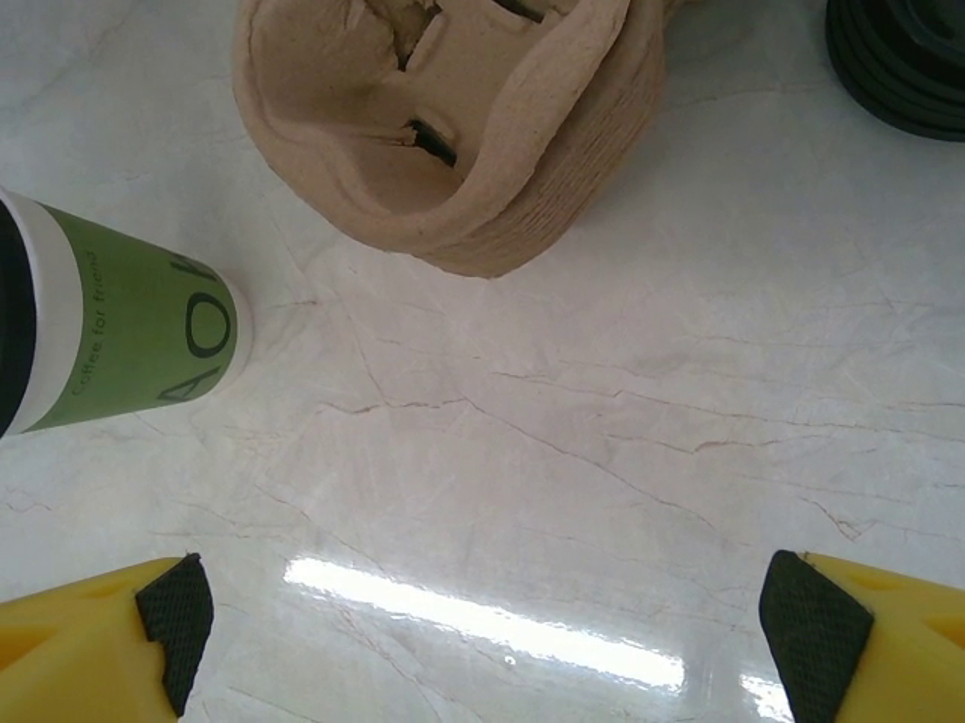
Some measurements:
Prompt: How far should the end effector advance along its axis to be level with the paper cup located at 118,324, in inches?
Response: 4.4 inches

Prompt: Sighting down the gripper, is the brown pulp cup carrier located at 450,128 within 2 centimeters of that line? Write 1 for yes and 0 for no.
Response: 0

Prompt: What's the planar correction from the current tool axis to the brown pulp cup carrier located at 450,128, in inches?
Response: left 0.4 inches; up 2.2 inches

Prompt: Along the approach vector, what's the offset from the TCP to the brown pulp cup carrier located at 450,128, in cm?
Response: 12.8 centimeters

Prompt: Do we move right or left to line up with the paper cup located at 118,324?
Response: left

